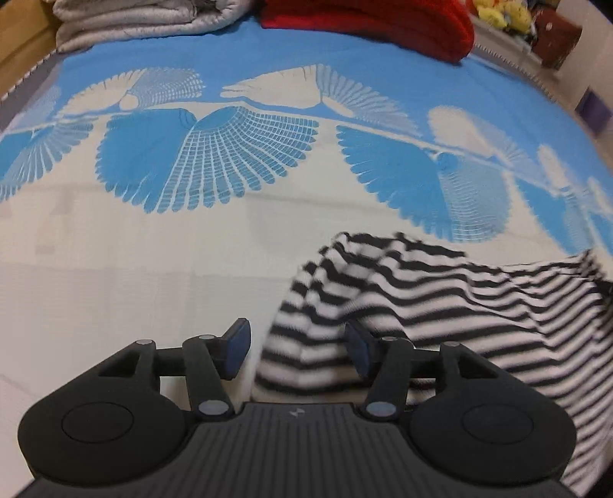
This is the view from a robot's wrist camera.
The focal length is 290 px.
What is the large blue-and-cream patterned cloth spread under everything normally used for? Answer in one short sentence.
It is normally used to cover a bed.
What's the depth of the blue-and-cream bedspread at <153, 276> in this frame, in millimeters?
204 millimetres
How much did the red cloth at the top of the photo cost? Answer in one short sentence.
I can't tell its price from the photo.
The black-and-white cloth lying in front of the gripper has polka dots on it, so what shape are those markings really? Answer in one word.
Stripes
Looking at this photo, what's the depth of point <284, 210>, in millimeters?
250 millimetres
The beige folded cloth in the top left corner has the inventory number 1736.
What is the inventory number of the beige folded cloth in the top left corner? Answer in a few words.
Inventory number 1736
What distance separates point <283, 122> from the blue-and-cream bedspread at <153, 276>, in millimeters?
222 millimetres
